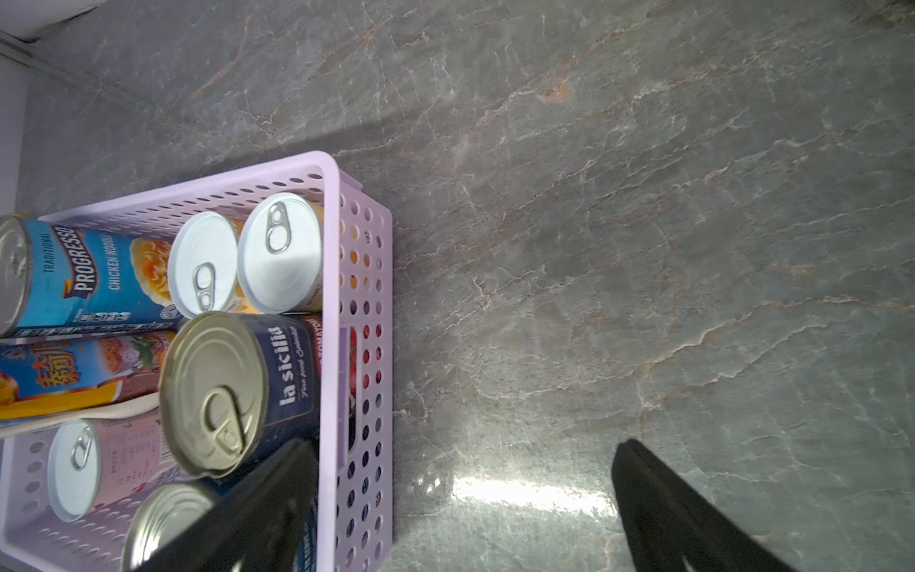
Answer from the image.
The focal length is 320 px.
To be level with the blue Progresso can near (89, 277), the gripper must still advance 14.5 cm.
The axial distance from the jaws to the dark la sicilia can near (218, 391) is 5.1 cm.
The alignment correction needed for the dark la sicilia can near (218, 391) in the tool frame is 11.6 cm to the left and 2.5 cm down.
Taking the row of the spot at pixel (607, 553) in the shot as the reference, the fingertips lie above it.
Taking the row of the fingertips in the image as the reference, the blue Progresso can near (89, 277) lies above it.
